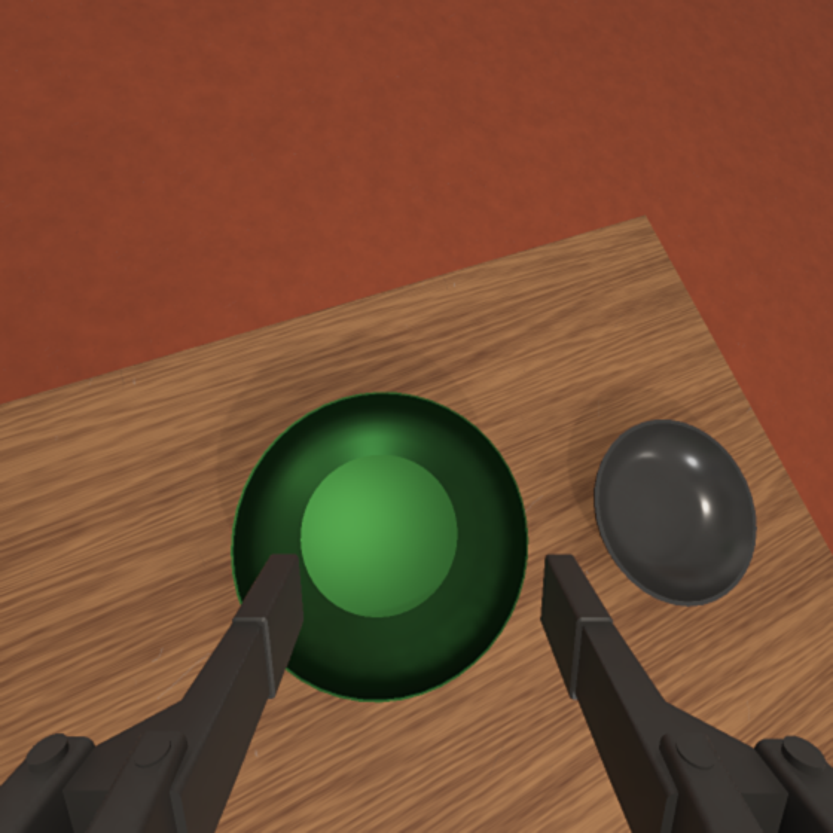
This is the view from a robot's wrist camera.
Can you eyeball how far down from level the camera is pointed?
approximately 73°

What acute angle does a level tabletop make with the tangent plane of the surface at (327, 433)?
approximately 43°

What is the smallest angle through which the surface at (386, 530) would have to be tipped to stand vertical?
approximately 90°

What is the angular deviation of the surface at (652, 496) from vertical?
approximately 90°

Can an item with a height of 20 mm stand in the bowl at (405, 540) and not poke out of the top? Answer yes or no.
yes

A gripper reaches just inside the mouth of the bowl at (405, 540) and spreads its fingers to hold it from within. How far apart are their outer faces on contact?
approximately 164 mm

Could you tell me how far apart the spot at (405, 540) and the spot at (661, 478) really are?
approximately 202 mm

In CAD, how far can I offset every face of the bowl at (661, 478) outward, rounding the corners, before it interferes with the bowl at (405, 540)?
approximately 59 mm

